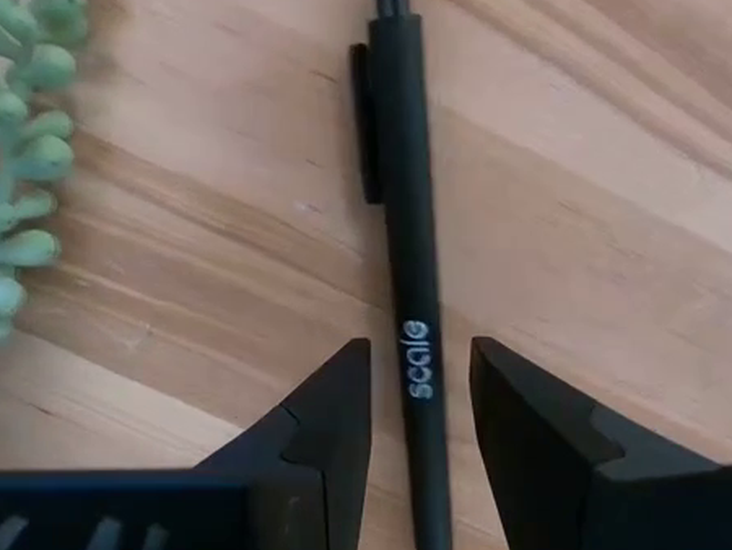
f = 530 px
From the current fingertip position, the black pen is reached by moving 1 cm to the left, 6 cm up and 1 cm forward.
